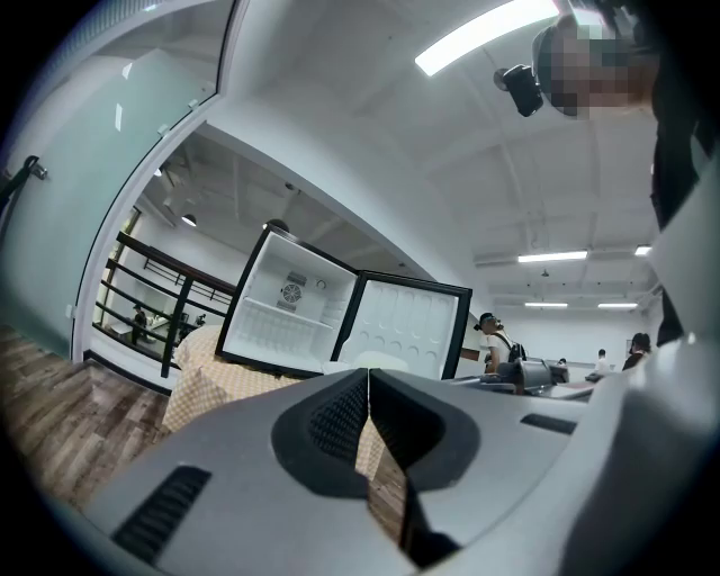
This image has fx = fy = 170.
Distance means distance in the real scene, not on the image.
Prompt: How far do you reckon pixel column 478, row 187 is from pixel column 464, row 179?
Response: Approximately 29.3 centimeters.

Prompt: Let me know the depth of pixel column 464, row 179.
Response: Pixel column 464, row 179 sits about 222.6 centimeters away.

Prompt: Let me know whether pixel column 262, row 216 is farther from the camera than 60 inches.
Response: yep

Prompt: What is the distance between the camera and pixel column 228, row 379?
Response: Approximately 35.9 centimeters.

